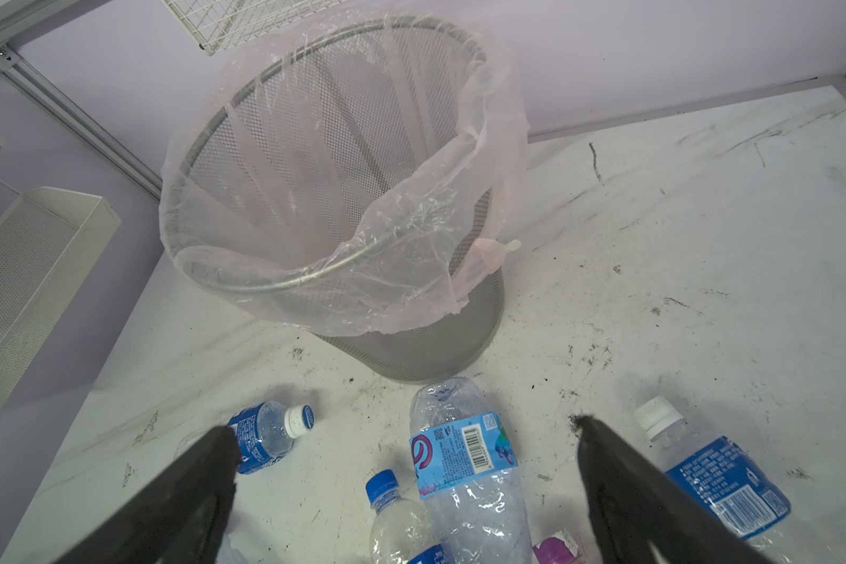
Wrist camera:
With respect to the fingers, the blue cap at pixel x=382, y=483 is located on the left.
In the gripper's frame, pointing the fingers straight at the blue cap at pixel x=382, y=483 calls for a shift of 0.02 metres left and 0.26 metres down.
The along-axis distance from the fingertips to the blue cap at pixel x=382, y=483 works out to 0.14 metres.
